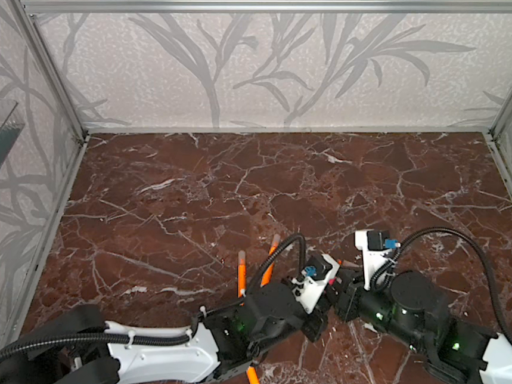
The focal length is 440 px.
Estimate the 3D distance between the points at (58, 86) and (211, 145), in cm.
41.4
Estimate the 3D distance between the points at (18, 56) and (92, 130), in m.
0.308
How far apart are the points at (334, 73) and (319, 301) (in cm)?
65.3
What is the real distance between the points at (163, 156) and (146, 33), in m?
0.323
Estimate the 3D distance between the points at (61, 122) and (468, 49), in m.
1.082
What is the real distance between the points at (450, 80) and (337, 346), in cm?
74.3
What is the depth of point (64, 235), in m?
1.023
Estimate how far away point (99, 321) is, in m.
0.478
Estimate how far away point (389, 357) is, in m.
0.853
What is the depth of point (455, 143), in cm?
121.7
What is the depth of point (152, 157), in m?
1.186
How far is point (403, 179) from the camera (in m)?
1.131
